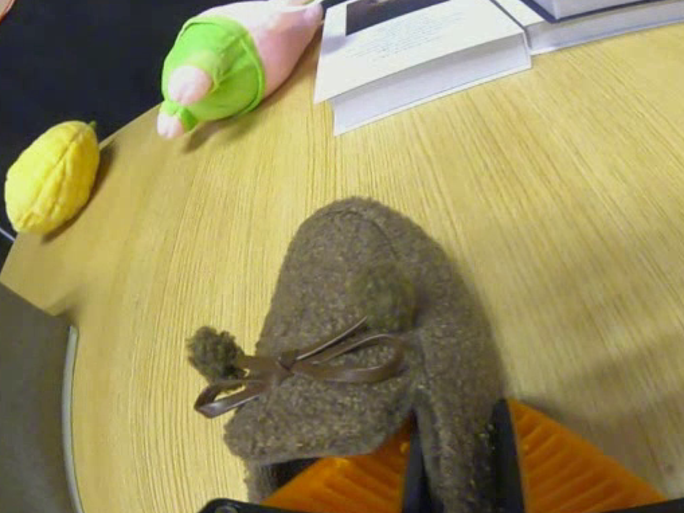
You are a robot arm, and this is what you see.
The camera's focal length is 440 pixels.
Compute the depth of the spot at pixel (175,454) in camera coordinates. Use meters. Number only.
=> 0.226
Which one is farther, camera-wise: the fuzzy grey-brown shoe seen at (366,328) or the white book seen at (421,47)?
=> white book
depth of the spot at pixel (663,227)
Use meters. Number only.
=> 0.160
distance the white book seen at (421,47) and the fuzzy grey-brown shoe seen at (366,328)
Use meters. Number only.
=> 0.267
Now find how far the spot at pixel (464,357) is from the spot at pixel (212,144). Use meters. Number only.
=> 0.387
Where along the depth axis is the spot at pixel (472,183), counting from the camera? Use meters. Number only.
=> 0.234
